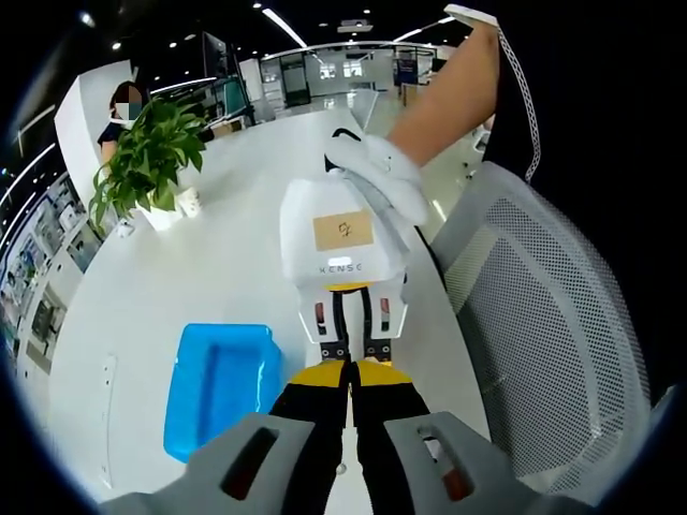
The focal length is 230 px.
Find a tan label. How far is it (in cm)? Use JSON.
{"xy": [349, 230], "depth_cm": 10.7}
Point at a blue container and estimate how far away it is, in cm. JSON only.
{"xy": [228, 369], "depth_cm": 22.5}
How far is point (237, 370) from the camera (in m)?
0.224
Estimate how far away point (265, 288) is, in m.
0.313
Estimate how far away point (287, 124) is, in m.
1.124
